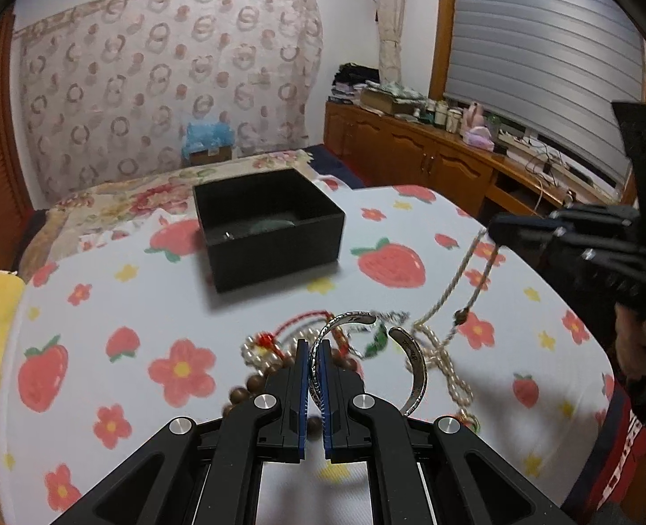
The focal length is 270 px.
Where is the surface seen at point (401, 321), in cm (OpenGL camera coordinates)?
(7.0, -5.2, -23.1)

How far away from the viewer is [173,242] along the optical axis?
28.9 cm

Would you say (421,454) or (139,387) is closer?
(421,454)

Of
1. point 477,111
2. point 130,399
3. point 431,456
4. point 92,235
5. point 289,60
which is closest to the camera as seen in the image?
point 431,456

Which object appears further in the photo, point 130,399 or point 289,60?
point 289,60

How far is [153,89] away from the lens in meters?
1.331

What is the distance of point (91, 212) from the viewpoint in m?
0.829

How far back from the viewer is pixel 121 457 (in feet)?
0.358

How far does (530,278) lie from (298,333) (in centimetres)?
32.9

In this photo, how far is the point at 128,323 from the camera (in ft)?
0.642

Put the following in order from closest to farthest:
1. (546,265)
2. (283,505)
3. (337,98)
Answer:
(283,505), (546,265), (337,98)

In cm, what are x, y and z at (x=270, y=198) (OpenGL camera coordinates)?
(-6.6, 8.1, -33.5)

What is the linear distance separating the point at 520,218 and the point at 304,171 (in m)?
1.190

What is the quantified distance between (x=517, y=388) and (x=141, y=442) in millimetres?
303

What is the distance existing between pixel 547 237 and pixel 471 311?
0.474ft

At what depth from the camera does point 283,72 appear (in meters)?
1.696

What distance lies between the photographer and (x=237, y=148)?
192.9 centimetres

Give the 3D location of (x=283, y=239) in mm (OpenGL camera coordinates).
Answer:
(-34, 20, -233)

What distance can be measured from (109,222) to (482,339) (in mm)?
1166

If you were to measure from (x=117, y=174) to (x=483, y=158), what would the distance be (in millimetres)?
2313

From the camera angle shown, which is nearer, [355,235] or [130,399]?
[130,399]

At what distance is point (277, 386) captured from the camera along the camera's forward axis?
8.9 centimetres

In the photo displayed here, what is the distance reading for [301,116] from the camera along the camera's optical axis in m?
1.981
